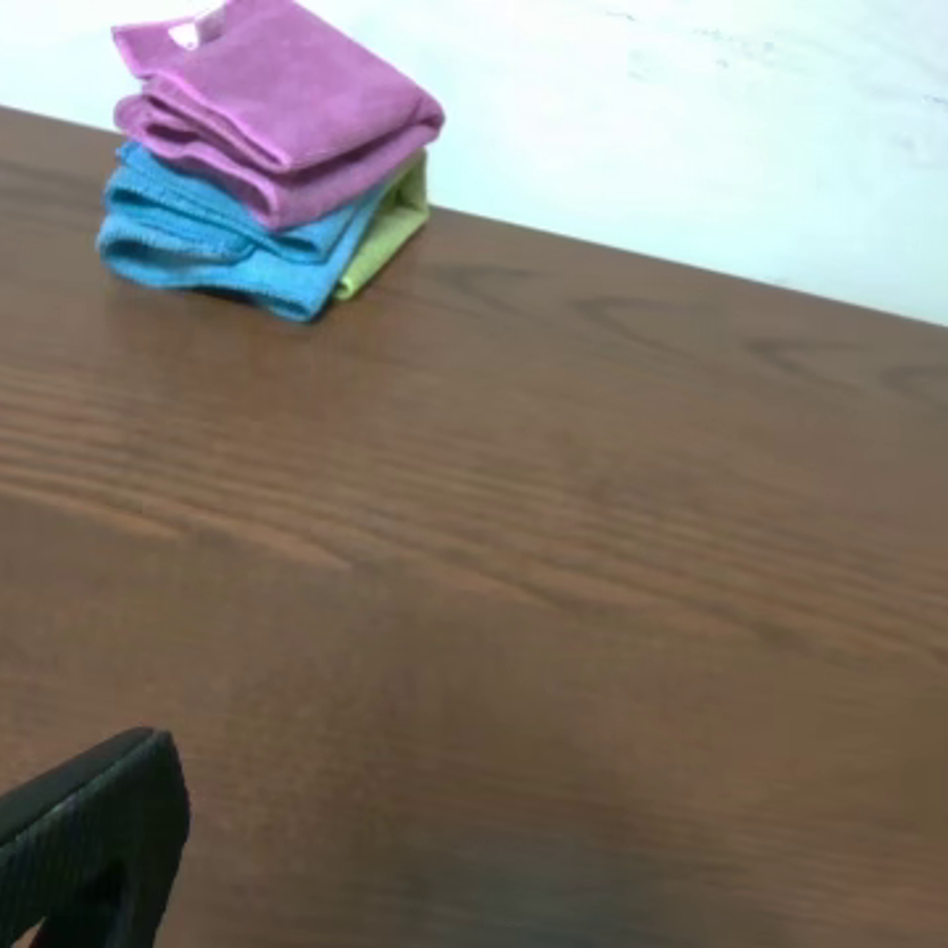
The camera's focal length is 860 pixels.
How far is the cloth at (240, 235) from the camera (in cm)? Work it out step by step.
Real size ~ 12.7 cm
Opposite edges: (98, 234), (362, 237)
Size in the image = sqrt((362 - 98)**2 + (237 - 234)**2) = 264 px
Depth = focal length * real size / size in the image = 860 * 12.7 / 264 = 41.4 cm
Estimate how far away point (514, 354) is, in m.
0.466
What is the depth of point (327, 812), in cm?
24.7
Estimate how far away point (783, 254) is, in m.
0.631
